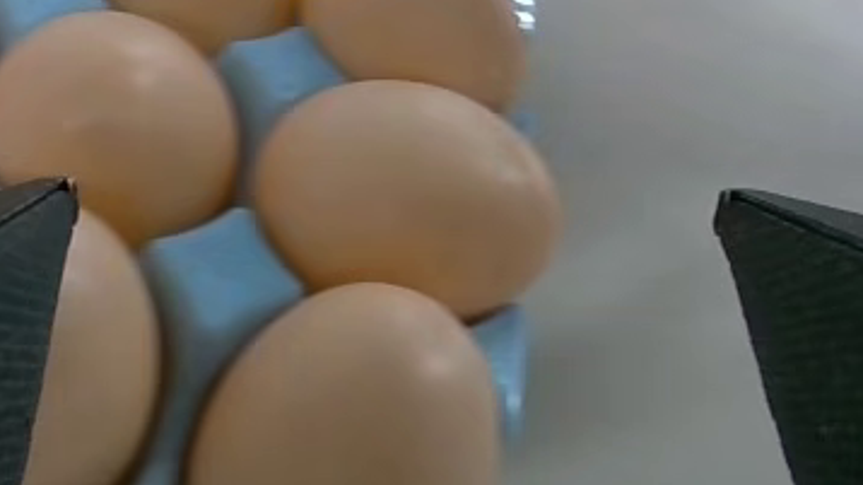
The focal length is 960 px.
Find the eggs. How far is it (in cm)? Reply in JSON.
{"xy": [401, 196], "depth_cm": 14.3}
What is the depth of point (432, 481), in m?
0.116
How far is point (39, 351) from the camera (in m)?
0.093
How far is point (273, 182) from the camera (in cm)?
14.9
